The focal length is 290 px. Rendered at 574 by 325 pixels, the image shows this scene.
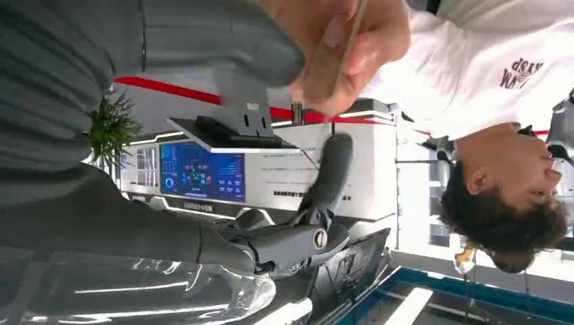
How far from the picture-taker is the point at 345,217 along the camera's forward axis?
503.3 cm

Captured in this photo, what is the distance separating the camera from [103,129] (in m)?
2.196

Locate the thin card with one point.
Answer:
(352, 30)

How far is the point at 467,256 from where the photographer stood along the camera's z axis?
1.552 m
